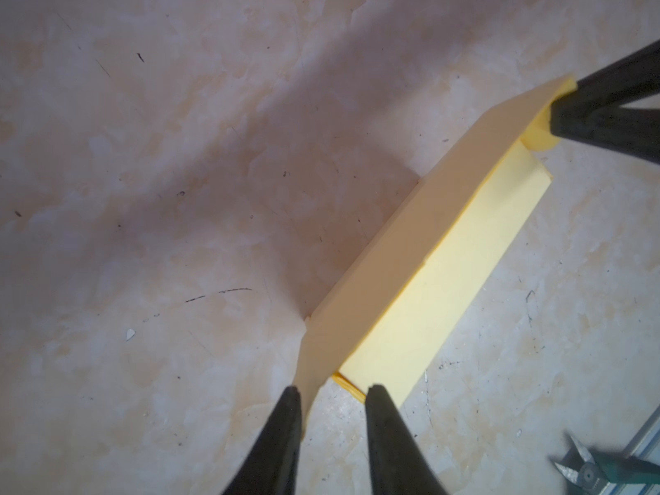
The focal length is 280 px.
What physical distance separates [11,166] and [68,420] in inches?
6.41

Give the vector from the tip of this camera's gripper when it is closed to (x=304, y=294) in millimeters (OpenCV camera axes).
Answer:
(-21, -15, 131)

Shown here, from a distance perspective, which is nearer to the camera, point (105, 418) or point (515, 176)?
point (515, 176)

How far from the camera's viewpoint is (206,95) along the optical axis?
211 millimetres

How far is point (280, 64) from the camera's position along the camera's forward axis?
0.730 ft

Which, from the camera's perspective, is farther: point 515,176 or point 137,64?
point 137,64

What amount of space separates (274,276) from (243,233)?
3.9cm

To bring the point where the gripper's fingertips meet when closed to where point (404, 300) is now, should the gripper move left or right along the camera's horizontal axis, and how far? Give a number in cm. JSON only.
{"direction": "right", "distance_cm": 3.4}

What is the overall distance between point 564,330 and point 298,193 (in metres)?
0.295

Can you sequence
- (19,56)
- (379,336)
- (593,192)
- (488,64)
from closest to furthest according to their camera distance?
(379,336), (19,56), (488,64), (593,192)

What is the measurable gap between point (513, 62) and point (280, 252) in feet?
0.929

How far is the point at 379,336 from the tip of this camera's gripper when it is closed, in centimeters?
4.1

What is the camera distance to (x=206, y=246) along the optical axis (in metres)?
0.211

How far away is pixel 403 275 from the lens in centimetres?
11.0

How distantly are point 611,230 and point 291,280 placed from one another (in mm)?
342

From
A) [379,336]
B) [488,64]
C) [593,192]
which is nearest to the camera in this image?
[379,336]

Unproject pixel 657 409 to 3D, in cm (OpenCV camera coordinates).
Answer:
(36.5, 17.0, 30.6)

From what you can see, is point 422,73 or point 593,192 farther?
point 593,192

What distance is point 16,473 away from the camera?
0.187 metres

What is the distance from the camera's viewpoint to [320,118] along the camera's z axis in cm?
22.9

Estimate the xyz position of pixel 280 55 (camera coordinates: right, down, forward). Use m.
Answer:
(-0.040, -0.143, 0.222)

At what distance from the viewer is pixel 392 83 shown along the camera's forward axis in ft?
0.794

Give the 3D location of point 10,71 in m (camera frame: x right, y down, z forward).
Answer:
(-0.211, -0.109, 0.186)

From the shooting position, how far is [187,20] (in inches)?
8.21

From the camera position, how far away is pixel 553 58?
10.96 inches

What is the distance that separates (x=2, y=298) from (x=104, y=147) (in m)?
0.112

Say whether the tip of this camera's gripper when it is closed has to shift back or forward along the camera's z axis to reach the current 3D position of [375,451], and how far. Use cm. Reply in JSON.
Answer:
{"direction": "back", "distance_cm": 1.9}
